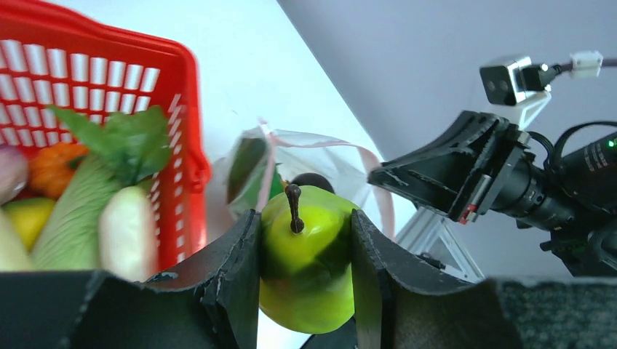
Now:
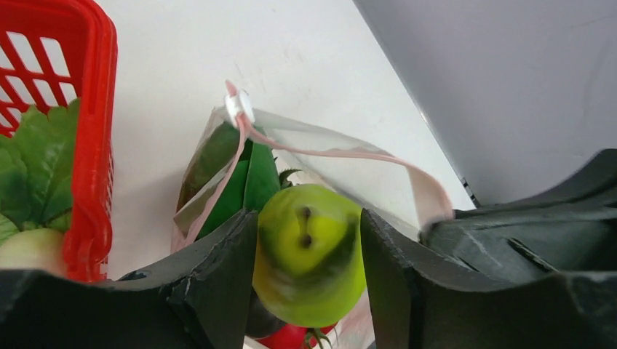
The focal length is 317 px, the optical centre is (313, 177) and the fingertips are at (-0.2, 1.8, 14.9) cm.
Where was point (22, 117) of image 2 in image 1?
[107, 119]
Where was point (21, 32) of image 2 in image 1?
[140, 64]
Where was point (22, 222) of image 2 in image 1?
[124, 181]
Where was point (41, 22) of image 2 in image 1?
[156, 59]
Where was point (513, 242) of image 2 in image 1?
[410, 172]
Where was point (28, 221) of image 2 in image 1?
[127, 180]
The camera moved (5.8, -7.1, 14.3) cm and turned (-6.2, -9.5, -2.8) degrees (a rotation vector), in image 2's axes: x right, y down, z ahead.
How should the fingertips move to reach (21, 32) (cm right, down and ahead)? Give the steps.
Same point in image 1: (140, 64)
Lens distortion: small
Without the rotation = (140, 64) rotated by (6.2, 9.5, 2.8) degrees = (203, 26)
Disparity in x = 203 − 21 = 182 px
Pixels from centre = 203 − 313 = -110 px
Depth = (focal length × move right − pixels from centre × move ahead) / disparity = (317 × 5.8 − (-110) × 14.3) / 182 = (1838.6 − (-1573)) / 182 = 3411.6 / 182 = 18.7 cm
Right of the camera ≈ -17.4 cm
Down from the camera ≈ -8.7 cm
Offset = (right, down, depth) − fingertips = (-17.4, -8.7, 18.7) − (-0.2, 1.8, 14.9) = (-17.2, -10.5, 3.8) cm
If I closed now, would that point be between the fingertips? no
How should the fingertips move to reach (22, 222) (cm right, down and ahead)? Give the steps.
Same point in image 1: (124, 181)
Lens distortion: small
Without the rotation = (124, 181) rotated by (6.2, 9.5, 2.8) degrees = (189, 140)
Disparity in x = 189 − 22 = 167 px
Pixels from centre = 189 − 313 = -124 px
Depth = (focal length × move right − pixels from centre × move ahead) / disparity = (317 × 5.8 − (-124) × 14.3) / 167 = (1838.6 − (-1773.2)) / 167 = 3611.8 / 167 = 21.6 cm
Right of the camera ≈ -20.2 cm
Down from the camera ≈ 3.1 cm
Offset = (right, down, depth) − fingertips = (-20.2, 3.1, 21.6) − (-0.2, 1.8, 14.9) = (-20.0, 1.3, 6.7) cm
If I closed now, would that point be between the fingertips? no
